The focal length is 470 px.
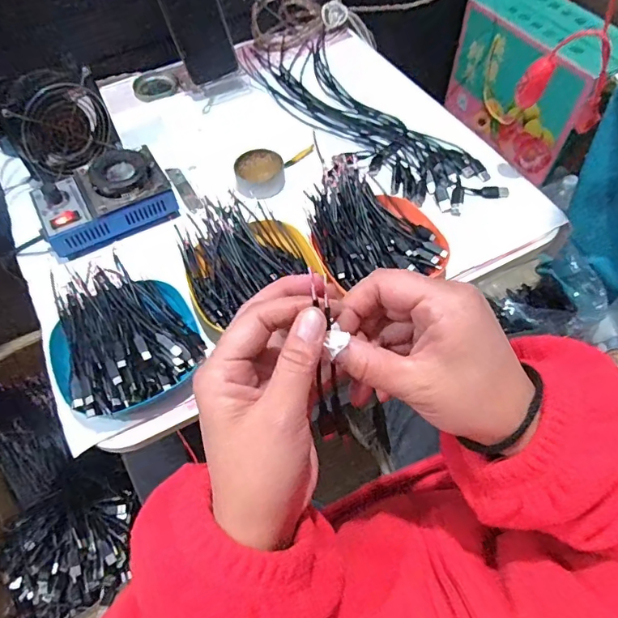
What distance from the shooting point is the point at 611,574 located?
0.853ft

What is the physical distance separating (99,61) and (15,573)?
29.70 inches

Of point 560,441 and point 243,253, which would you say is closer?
point 560,441

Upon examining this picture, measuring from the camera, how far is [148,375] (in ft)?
1.430

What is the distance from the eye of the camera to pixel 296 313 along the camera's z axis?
253mm

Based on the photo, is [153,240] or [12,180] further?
[12,180]

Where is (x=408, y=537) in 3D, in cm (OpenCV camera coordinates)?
(7.1, 16.3, 32.5)

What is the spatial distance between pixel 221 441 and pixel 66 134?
0.542 metres

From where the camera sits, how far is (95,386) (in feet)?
1.400

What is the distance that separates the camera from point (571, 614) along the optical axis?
9.38 inches

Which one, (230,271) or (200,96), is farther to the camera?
(200,96)

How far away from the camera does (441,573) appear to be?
11.28 inches

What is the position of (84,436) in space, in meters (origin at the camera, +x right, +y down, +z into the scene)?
(-0.209, 0.119, 0.439)

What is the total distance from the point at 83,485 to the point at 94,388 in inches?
13.49

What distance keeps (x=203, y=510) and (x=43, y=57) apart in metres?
0.741

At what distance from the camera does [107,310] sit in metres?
0.476

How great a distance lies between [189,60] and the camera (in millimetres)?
714

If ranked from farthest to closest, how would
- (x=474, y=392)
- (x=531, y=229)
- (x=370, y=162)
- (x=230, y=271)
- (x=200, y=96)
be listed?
(x=200, y=96), (x=370, y=162), (x=531, y=229), (x=230, y=271), (x=474, y=392)

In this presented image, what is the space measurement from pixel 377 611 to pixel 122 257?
41.1 centimetres

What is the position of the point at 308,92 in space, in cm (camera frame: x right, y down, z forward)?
(-0.1, -32.2, 73.3)

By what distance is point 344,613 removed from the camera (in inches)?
10.68

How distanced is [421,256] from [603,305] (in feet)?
1.362

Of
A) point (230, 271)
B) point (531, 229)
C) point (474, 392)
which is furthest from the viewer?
point (531, 229)
